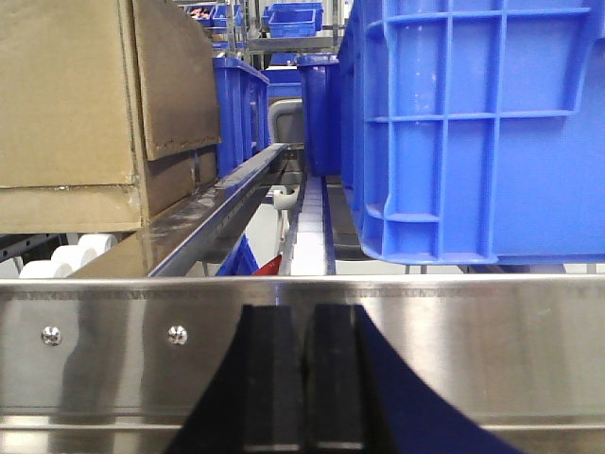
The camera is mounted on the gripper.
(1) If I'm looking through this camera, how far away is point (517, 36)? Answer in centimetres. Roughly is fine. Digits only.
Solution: 25
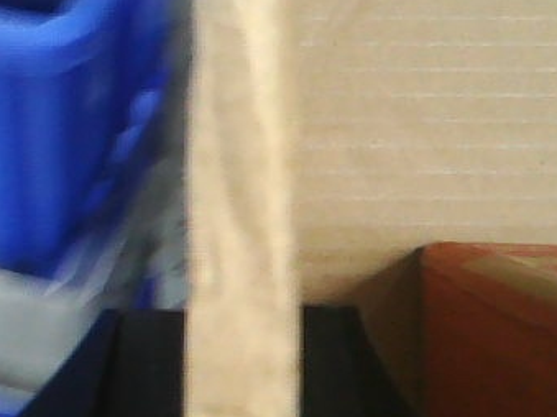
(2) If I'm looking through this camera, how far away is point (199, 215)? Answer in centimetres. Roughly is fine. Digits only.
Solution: 8
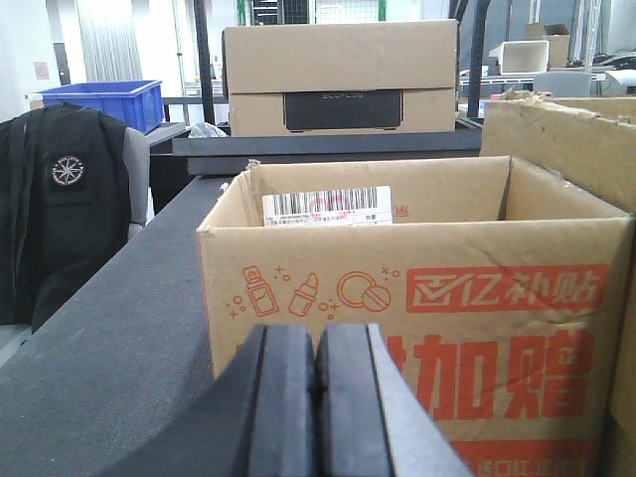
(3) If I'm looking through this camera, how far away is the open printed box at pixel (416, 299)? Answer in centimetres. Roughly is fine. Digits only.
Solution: 23
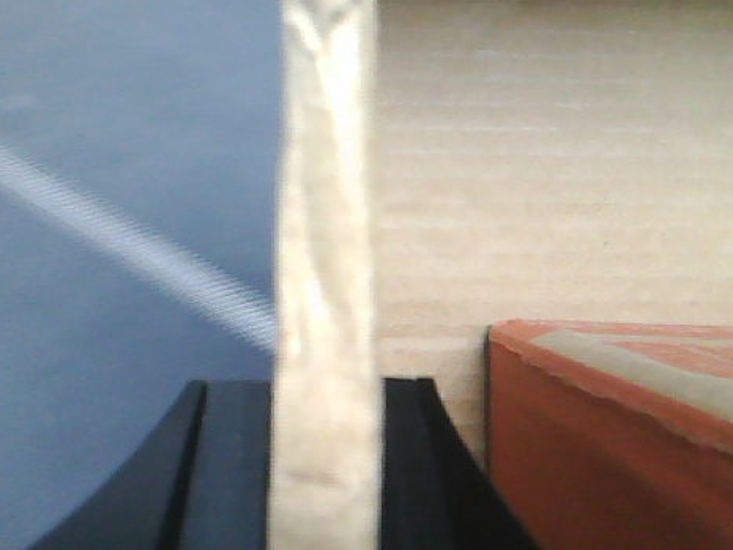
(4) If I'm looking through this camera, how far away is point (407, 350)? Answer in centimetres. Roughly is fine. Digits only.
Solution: 25
